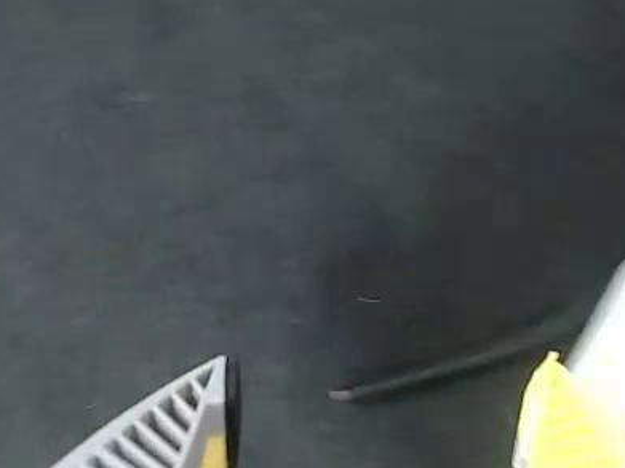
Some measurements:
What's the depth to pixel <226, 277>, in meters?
0.171 meters.
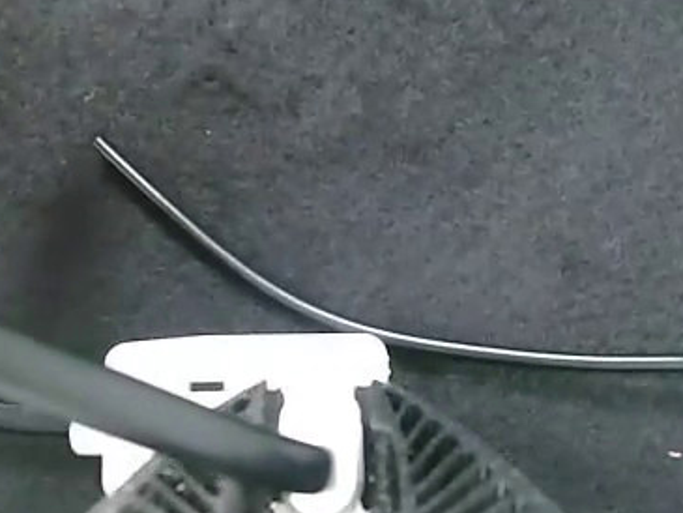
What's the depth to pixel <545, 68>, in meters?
0.173 meters.
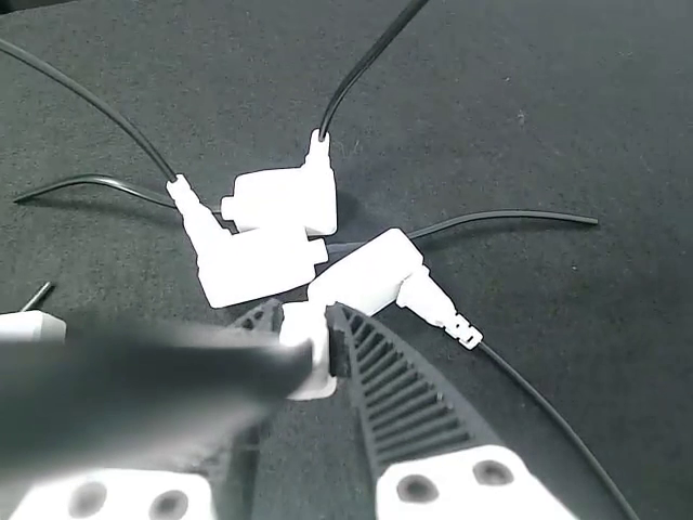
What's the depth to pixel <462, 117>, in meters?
0.266 meters.
